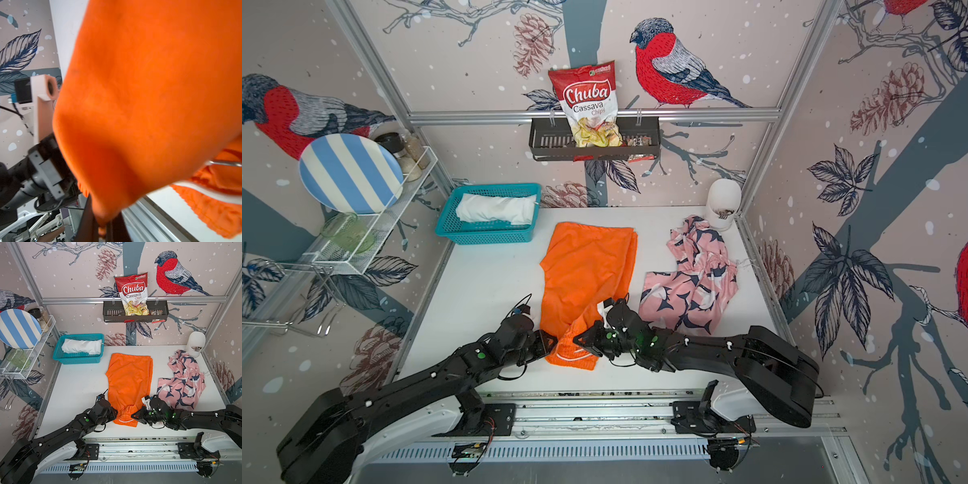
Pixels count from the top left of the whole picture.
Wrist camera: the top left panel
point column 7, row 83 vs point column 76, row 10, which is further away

Point column 7, row 83.

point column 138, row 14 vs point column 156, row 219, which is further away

Point column 156, row 219.

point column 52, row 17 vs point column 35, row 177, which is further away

Point column 52, row 17.

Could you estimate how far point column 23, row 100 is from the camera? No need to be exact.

Approximately 15cm.

